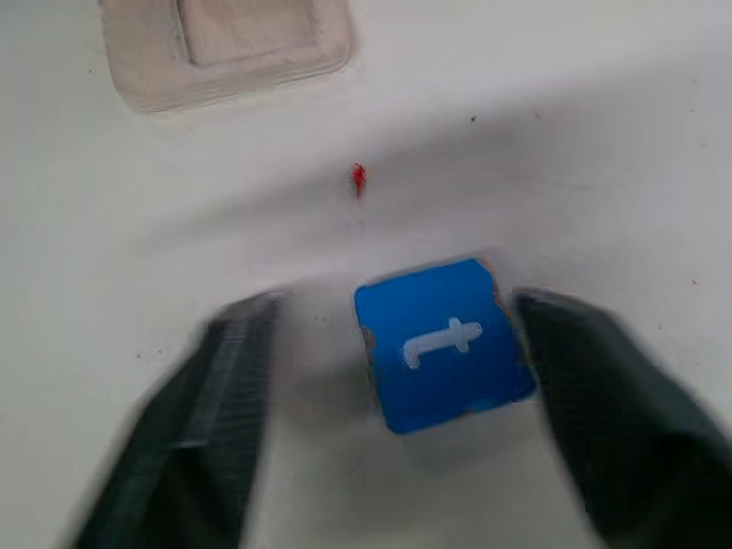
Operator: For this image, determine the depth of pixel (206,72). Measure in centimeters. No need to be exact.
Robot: 12
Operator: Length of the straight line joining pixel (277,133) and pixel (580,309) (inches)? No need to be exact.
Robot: 3
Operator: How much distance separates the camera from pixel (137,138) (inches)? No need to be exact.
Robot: 5
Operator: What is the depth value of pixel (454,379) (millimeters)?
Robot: 96
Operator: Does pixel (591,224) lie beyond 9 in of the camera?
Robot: No
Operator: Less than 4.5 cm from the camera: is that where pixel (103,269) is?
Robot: No
